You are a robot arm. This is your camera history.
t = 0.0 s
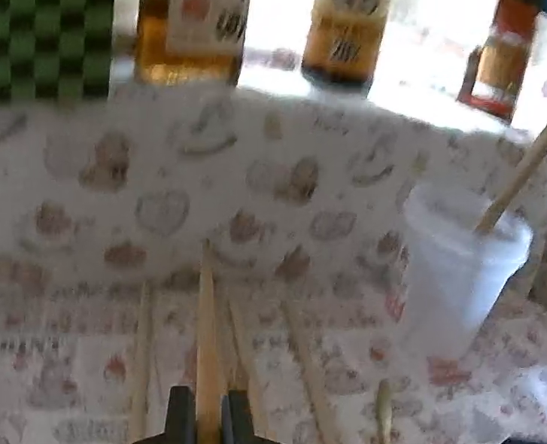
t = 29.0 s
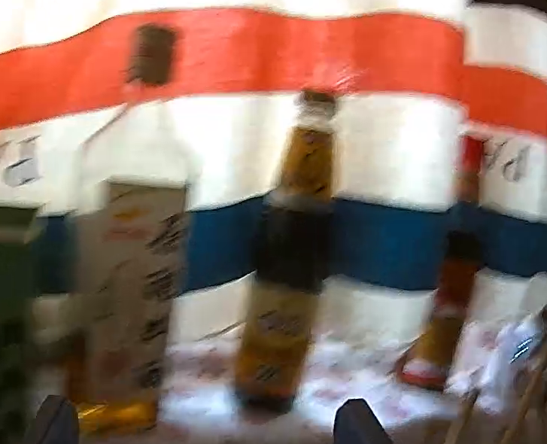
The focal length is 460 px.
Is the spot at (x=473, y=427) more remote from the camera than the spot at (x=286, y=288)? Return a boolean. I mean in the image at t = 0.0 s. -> False
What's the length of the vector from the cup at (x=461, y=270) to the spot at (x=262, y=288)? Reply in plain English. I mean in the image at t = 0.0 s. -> Just about 151 mm.
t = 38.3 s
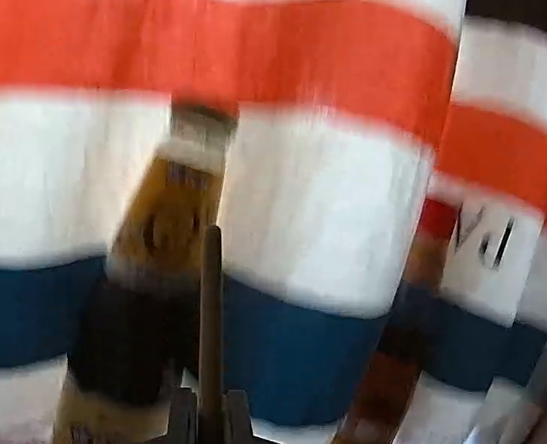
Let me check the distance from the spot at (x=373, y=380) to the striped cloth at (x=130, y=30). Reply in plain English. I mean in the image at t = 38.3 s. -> 258 mm or so.
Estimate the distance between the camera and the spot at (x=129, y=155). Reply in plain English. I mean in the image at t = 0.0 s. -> I'd estimate 272 mm.
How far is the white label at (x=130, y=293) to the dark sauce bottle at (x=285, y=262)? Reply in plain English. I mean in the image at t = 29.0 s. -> About 117 mm apart.
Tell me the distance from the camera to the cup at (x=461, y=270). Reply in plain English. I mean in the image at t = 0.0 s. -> Maybe 278 mm.
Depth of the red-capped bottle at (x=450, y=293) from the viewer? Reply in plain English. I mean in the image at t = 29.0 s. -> Depth: 415 mm.
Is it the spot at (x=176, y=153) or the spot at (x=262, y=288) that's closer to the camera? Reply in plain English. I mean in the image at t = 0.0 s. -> The spot at (x=176, y=153) is in front.
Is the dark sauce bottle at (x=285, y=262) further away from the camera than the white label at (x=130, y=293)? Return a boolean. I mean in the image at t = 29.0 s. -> True
